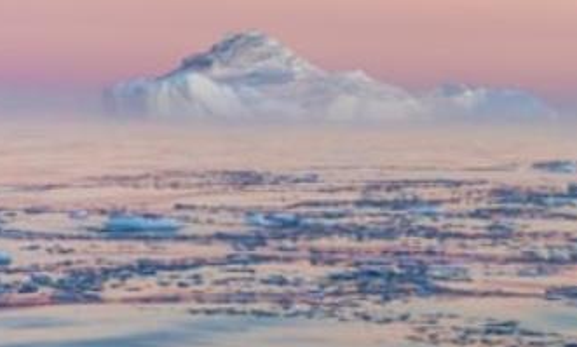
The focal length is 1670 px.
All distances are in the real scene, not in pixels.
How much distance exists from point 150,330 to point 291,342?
5.51ft

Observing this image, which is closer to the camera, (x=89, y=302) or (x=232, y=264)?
(x=89, y=302)

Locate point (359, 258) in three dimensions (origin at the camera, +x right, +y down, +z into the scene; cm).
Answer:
(99, 119, 2328)

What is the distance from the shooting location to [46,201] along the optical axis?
109 feet

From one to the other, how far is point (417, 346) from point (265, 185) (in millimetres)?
22380

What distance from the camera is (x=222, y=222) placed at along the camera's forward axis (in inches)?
1142

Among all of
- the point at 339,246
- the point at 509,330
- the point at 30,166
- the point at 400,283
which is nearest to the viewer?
the point at 509,330

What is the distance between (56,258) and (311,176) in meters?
19.9

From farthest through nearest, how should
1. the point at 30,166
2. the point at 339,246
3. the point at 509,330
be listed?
1. the point at 30,166
2. the point at 339,246
3. the point at 509,330

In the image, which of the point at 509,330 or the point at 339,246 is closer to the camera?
the point at 509,330

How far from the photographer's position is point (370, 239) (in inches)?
1016

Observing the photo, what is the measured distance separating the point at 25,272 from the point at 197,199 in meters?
12.7

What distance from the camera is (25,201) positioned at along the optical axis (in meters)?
33.3

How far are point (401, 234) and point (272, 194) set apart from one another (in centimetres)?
945

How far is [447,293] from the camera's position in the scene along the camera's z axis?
65.8 feet

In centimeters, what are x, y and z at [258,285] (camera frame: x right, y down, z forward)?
(-37, 138, 2080)

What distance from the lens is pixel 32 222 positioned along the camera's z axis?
28.8 meters

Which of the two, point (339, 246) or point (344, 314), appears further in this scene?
point (339, 246)

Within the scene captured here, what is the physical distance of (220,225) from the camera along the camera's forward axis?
93.0 ft

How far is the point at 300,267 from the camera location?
22511 mm

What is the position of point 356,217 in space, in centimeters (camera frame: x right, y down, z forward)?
(120, 77, 2958)

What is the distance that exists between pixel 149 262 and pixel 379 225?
6014 millimetres

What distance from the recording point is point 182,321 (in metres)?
18.1
